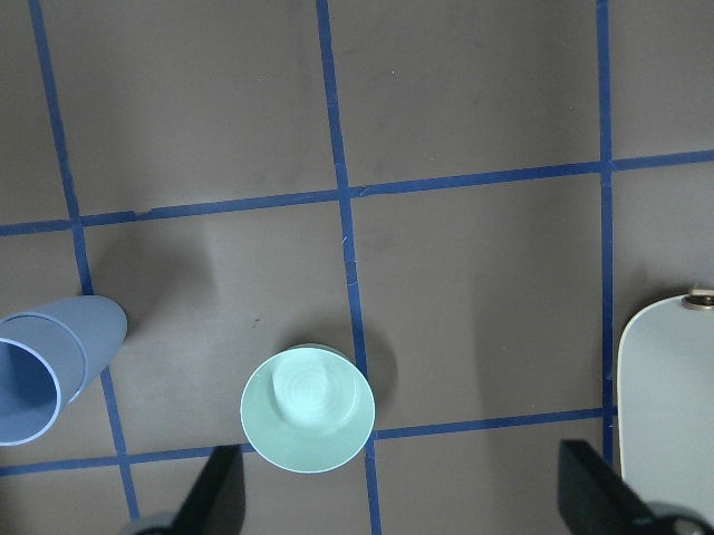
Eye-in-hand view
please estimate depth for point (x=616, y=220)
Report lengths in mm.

Approx. 471 mm

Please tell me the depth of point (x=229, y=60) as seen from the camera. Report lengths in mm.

Approx. 442 mm

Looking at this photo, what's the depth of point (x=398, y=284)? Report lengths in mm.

Approx. 481 mm

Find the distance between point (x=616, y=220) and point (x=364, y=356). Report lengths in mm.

Approx. 265 mm

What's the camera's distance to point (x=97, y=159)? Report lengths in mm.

Approx. 457 mm

